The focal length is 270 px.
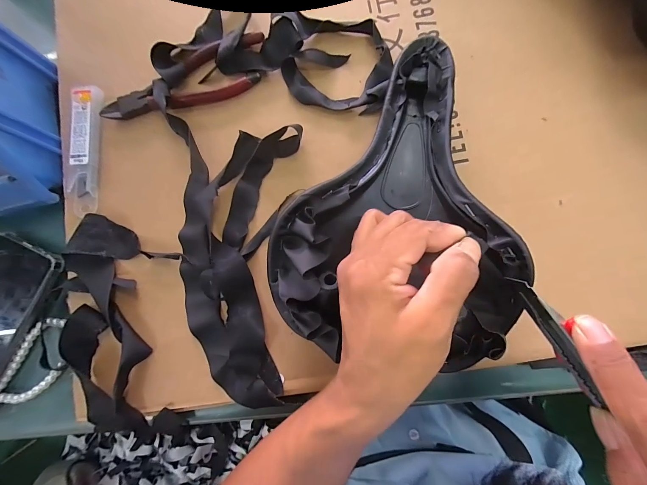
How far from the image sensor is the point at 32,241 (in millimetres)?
276

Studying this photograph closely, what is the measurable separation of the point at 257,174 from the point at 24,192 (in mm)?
212

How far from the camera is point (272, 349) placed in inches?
9.22

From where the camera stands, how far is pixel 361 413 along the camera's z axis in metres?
0.14

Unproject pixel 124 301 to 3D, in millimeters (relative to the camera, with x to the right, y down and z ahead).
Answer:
(-181, 54, 248)

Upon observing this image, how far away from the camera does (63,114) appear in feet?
0.90

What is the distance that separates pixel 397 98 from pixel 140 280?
0.880ft

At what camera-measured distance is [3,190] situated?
243 millimetres

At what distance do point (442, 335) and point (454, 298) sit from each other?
0.059 ft

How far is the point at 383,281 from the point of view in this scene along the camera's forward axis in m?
0.14

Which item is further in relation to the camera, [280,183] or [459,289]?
[280,183]

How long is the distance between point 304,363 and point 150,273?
0.16 meters

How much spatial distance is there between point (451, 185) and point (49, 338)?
377mm

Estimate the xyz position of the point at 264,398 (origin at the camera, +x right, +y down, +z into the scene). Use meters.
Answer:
(-0.048, 0.128, 0.224)

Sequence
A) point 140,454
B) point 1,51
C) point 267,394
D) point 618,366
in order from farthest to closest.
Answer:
point 140,454 > point 1,51 > point 267,394 > point 618,366

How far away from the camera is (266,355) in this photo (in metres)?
0.23

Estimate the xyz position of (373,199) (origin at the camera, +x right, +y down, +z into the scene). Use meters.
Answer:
(0.038, -0.033, 0.205)

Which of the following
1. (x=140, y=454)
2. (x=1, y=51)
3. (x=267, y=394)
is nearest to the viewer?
(x=267, y=394)

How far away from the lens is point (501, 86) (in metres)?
0.27

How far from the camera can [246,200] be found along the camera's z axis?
249 millimetres

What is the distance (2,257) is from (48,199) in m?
0.07

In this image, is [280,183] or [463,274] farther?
[280,183]

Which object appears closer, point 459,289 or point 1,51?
point 459,289
